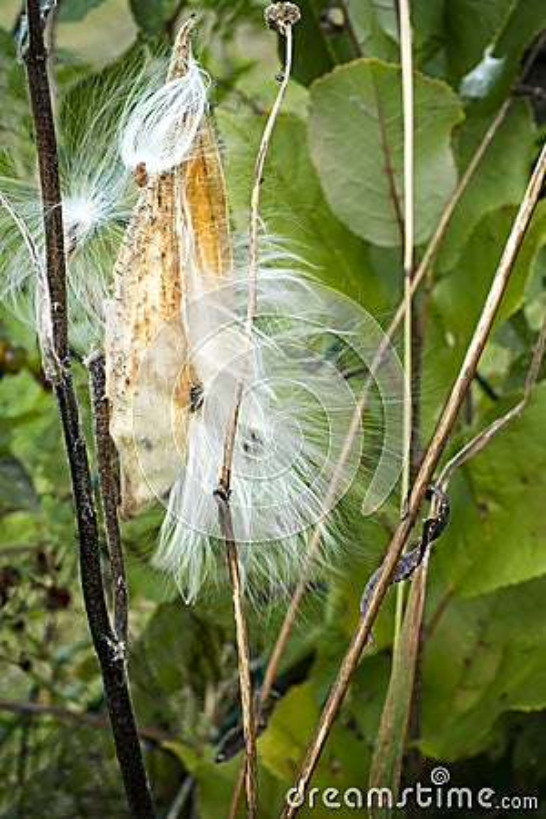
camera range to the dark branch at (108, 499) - 335mm
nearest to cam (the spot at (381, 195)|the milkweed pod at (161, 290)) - The milkweed pod at (161, 290)
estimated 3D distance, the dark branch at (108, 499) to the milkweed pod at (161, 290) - 42mm
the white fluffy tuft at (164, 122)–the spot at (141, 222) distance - 22mm
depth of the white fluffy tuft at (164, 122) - 344mm
